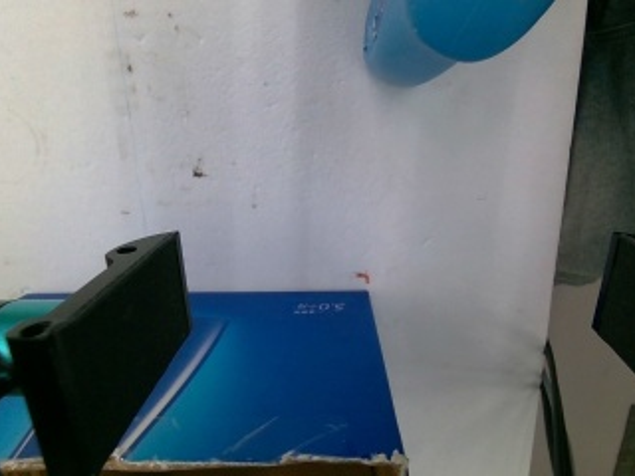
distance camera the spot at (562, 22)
26.6 centimetres
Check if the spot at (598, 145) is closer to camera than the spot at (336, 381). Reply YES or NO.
NO
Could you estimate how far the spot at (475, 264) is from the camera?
31.0 centimetres
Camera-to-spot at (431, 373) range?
33.3 centimetres
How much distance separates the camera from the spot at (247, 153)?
29.3 centimetres
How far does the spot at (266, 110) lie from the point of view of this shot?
28.5 centimetres
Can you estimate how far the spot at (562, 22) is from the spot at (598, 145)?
14.1 centimetres
